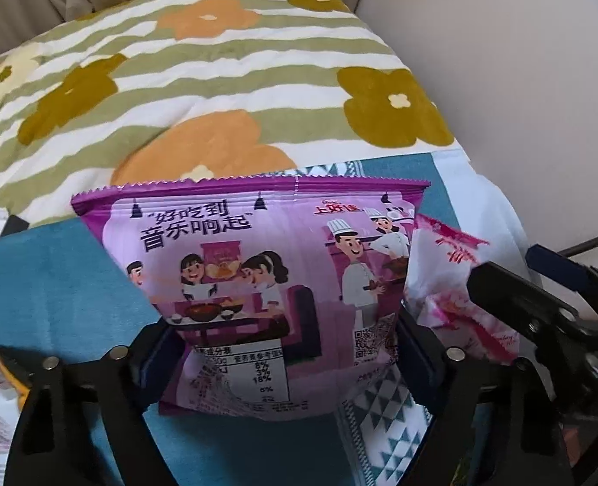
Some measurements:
ok so the surface at (x=353, y=227) and the teal cloth @ (x=63, y=284), which one is further away from the camera in this shot Answer: Of the two, the surface at (x=353, y=227) and the teal cloth @ (x=63, y=284), the farther is the teal cloth @ (x=63, y=284).
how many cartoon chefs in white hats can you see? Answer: two
If I'm looking through this camera, how far away is the purple snack bag @ (x=254, y=284)? Answer: The purple snack bag @ (x=254, y=284) has a depth from the camera of 7.8 centimeters.
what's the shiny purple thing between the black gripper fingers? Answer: a snack bag
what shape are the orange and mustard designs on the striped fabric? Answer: flower shapes
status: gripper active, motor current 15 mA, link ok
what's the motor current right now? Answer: 15 mA
